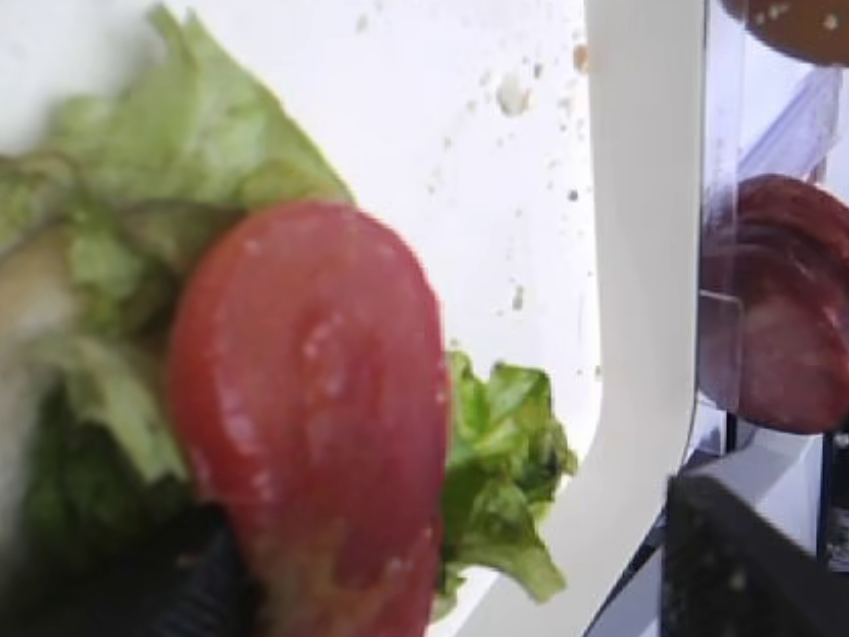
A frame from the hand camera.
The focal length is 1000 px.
Query: I'm trying to aim at the tomato slice at (x=305, y=364) — tell me the sideways and up/down shift.
Result: 1.8 centimetres left and 2.5 centimetres up
Query: what depth is the tomato slice at (x=305, y=364) at
Result: 11.0 centimetres
